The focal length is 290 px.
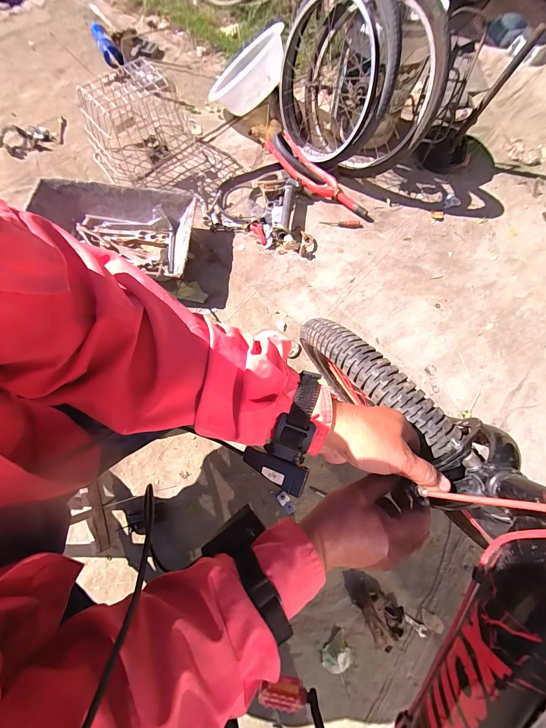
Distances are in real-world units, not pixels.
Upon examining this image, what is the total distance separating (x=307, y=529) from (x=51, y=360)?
27.4cm

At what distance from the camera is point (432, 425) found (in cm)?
33.6

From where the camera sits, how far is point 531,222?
3.489 feet

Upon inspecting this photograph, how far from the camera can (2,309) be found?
16.1 cm

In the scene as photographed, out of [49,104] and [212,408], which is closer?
[212,408]

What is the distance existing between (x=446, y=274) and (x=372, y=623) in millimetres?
1012

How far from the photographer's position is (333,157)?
1.02 metres

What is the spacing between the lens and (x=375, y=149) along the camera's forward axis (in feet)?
3.51

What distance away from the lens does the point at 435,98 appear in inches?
32.40

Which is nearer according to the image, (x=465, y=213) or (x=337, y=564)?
(x=337, y=564)

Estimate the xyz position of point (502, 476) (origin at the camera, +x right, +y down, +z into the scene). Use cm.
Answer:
(20.9, 10.3, 26.5)

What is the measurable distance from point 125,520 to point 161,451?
0.17 metres

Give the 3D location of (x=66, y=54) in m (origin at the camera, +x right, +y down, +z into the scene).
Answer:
(-0.790, -1.188, 1.114)

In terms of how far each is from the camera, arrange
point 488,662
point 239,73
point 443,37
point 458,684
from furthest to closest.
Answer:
point 239,73
point 443,37
point 458,684
point 488,662

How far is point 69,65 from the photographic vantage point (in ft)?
3.78

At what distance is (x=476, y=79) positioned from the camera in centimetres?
114.2

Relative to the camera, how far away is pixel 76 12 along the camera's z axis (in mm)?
1276

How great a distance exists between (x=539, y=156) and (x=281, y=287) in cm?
113.7

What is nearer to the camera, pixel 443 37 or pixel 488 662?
pixel 488 662

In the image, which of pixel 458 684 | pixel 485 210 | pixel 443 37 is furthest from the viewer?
pixel 485 210

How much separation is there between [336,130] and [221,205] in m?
0.50

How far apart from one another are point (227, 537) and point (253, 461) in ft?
0.31

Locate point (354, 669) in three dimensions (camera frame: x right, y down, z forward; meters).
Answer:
(0.175, 0.657, 0.626)
